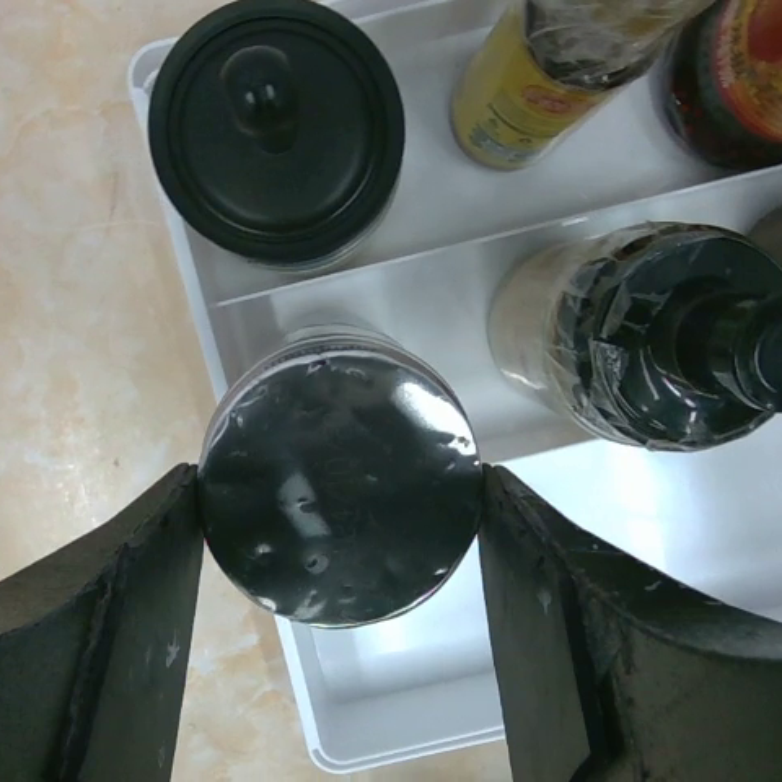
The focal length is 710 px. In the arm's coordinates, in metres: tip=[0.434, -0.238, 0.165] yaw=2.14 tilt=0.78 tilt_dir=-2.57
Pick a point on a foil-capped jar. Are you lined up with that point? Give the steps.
Foil-capped jar: at (341, 481)
Going straight down, the gripper lands at: (342, 482)
Gap right in the image ≈ -0.001 m
Gap up in the image ≈ 0.004 m
Image right, in the arm's axes = (cos(yaw), sin(yaw)) = (cos(2.14), sin(2.14)) = (-0.539, 0.842)
Image up, in the arm's axes = (-sin(yaw), cos(yaw)) = (-0.842, -0.539)
Move = gap right · image right + gap up · image up = -0.001 · (-0.539, 0.842) + 0.004 · (-0.842, -0.539) = (-0.003, -0.003) m
Goal = tip + move = (0.434, -0.238) + (-0.003, -0.003) = (0.431, -0.241) m
Distance to move = √((-0.003)² + (-0.003)²) = 0.004 m
Lined up (within 0.02 m)? 0.004 < 0.02, so yes
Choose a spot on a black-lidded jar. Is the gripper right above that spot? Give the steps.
Black-lidded jar: at (274, 127)
Going straight down, the gripper lands at: (342, 482)
Gap right in the image ≈ -0.014 m
Gap up in the image ≈ 0.072 m
Image right, in the arm's axes = (cos(yaw), sin(yaw)) = (cos(2.14), sin(2.14)) = (-0.539, 0.842)
Image up, in the arm's axes = (-sin(yaw), cos(yaw)) = (-0.842, -0.539)
Move = gap right · image right + gap up · image up = -0.014 · (-0.539, 0.842) + 0.072 · (-0.842, -0.539) = (-0.053, -0.051) m
Goal = tip + move = (0.434, -0.238) + (-0.053, -0.051) = (0.381, -0.289) m
Distance to move = √((-0.053)² + (-0.051)²) = 0.074 m
Lined up (within 0.02 m)? 0.074 ≥ 0.02, so no
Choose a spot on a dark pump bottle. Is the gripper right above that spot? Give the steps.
Dark pump bottle: at (667, 342)
Going straight down, the gripper lands at: (342, 482)
Gap right in the image ≈ 0.077 m
Gap up in the image ≈ 0.029 m
Image right, in the arm's axes = (cos(yaw), sin(yaw)) = (cos(2.14), sin(2.14)) = (-0.539, 0.842)
Image up, in the arm's axes = (-sin(yaw), cos(yaw)) = (-0.842, -0.539)
Move = gap right · image right + gap up · image up = 0.077 · (-0.539, 0.842) + 0.029 · (-0.842, -0.539) = (-0.066, 0.049) m
Goal = tip + move = (0.434, -0.238) + (-0.066, 0.049) = (0.368, -0.189) m
Distance to move = √((-0.066)² + 0.049²) = 0.082 m
Lined up (within 0.02 m)? 0.082 ≥ 0.02, so no
